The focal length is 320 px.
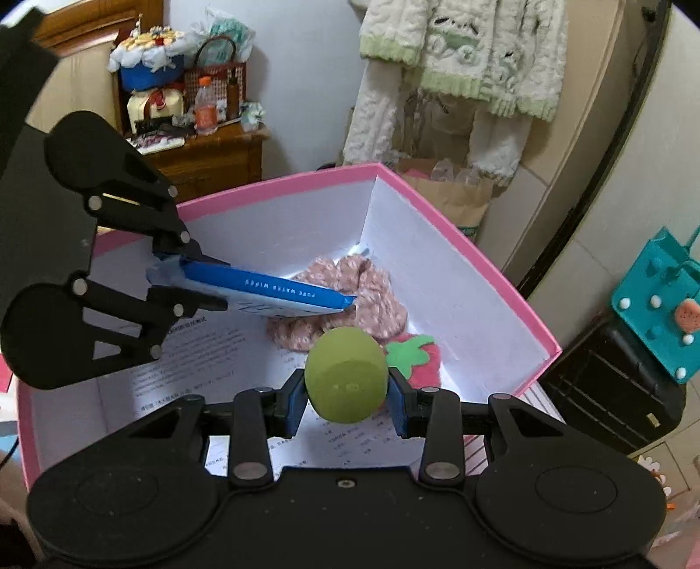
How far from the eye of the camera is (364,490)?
0.170 ft

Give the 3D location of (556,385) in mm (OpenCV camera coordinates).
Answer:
(546, 212, 694)

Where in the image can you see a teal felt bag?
(656,303)

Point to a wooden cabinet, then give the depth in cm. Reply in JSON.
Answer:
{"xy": [205, 157], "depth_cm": 80.4}

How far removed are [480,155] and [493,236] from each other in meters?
0.330

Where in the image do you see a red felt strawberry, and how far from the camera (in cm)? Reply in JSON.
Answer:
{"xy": [420, 358], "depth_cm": 22.9}

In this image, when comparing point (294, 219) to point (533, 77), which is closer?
point (294, 219)

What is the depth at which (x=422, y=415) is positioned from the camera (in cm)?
9.9

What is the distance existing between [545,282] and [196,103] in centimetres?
115.5

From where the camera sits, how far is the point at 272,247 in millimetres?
265

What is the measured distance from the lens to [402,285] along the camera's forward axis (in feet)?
0.929

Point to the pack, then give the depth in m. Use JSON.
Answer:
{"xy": [279, 294], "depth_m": 0.185}

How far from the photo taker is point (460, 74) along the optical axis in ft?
1.867

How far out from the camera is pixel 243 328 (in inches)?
10.44

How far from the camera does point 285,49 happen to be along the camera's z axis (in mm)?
922

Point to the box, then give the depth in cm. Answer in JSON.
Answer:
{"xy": [460, 245], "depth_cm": 21.3}

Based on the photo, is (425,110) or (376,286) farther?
(425,110)

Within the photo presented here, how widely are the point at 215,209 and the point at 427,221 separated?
153mm

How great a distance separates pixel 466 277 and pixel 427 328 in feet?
0.224

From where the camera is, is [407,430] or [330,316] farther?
[330,316]

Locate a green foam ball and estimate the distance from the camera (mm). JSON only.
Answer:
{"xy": [345, 381], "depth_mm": 127}

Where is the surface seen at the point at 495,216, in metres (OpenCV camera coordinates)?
(0.556, -0.323, 1.089)

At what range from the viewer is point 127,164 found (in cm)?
12.6
